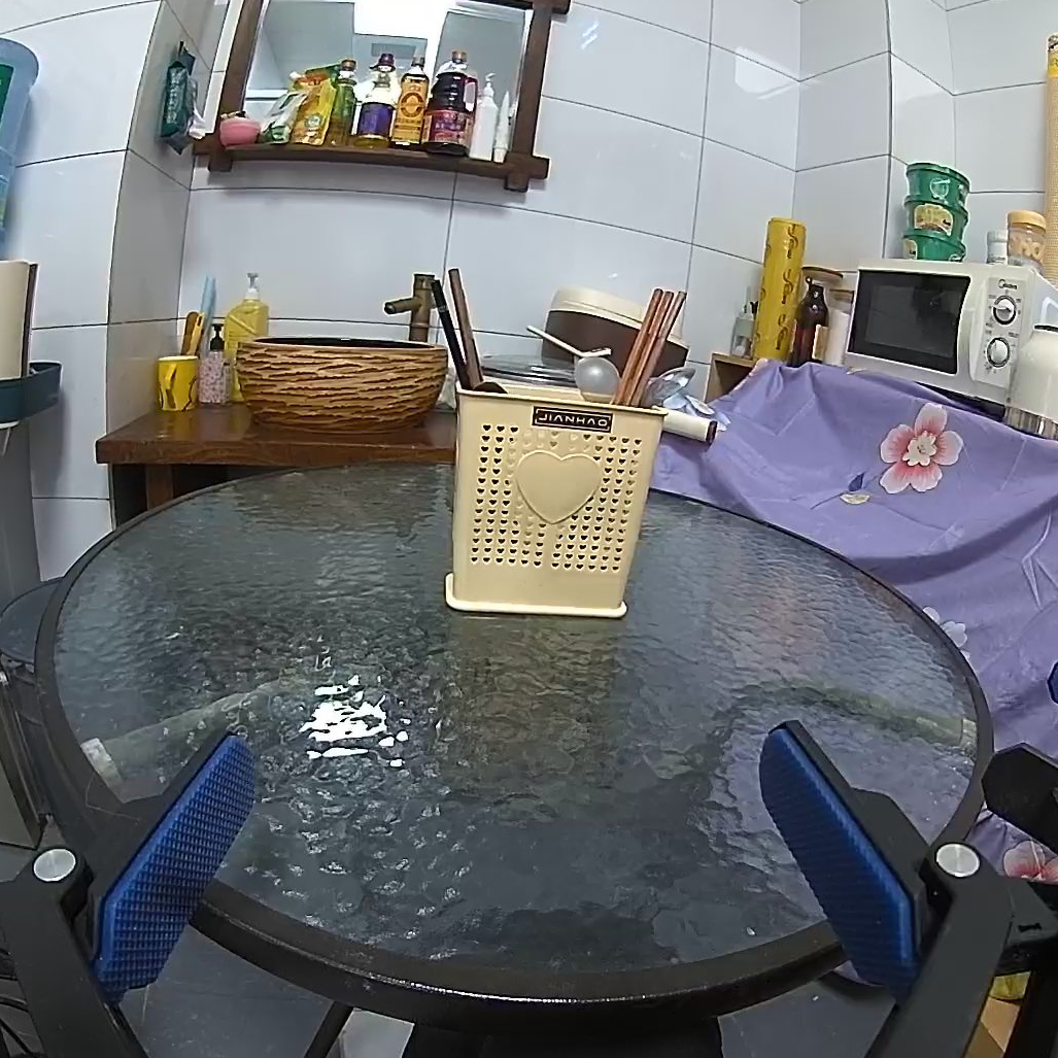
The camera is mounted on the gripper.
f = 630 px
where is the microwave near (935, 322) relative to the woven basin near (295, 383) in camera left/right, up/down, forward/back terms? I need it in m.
1.111 meters right; 0.151 meters up; 0.028 meters back.
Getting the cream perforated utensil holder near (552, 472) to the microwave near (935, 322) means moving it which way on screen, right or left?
Right.
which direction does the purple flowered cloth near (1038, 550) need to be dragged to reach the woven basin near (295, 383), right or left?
Left.
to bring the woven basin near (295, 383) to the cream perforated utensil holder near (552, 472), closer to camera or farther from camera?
Closer.
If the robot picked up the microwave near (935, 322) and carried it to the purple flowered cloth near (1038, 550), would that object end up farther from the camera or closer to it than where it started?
Closer.
